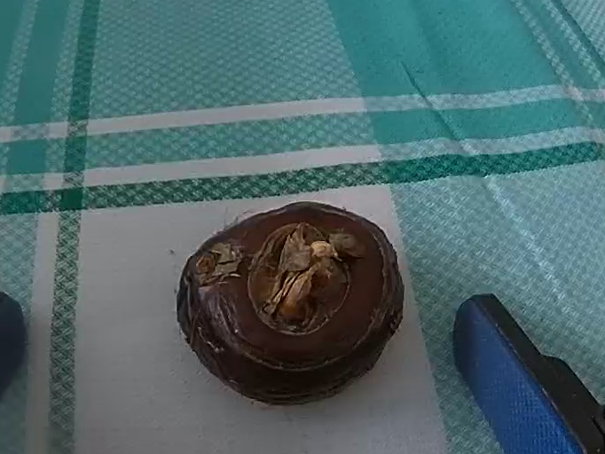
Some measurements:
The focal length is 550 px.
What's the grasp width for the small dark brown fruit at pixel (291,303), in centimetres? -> 4.2 cm
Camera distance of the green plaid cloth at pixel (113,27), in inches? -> 6.7 in
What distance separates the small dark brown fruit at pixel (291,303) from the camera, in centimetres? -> 9.3 cm
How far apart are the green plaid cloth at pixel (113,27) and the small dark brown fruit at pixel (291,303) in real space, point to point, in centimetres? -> 11.2 cm
